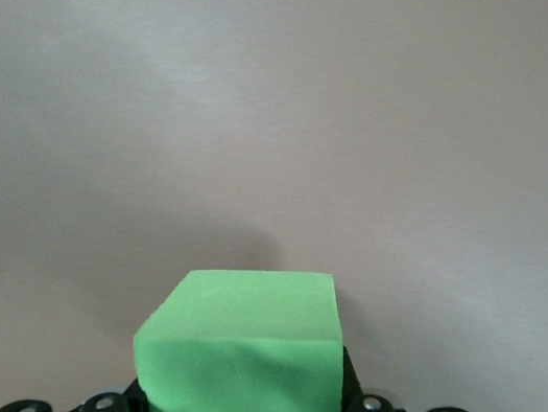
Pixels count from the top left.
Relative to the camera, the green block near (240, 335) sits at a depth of 4in.
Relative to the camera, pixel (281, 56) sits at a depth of 8in.
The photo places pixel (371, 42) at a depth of 8in.
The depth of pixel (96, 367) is 8in.
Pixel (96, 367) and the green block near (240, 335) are 5in apart.
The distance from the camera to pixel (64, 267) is 8in.
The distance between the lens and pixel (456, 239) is 8in.
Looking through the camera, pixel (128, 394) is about 5in away.
